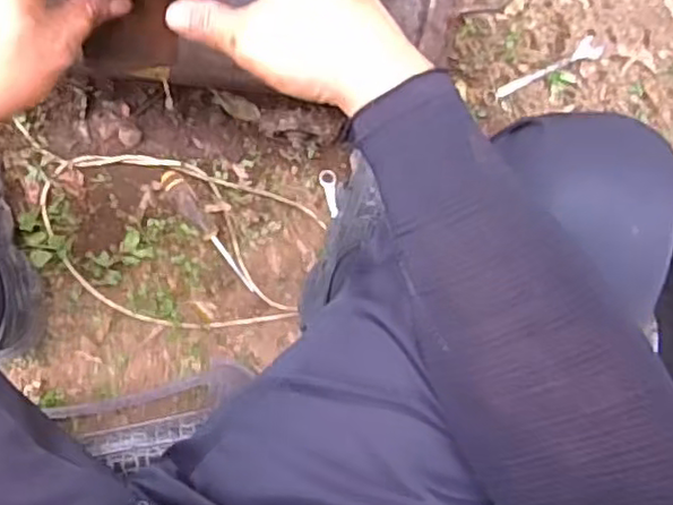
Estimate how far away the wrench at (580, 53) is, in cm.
98.6
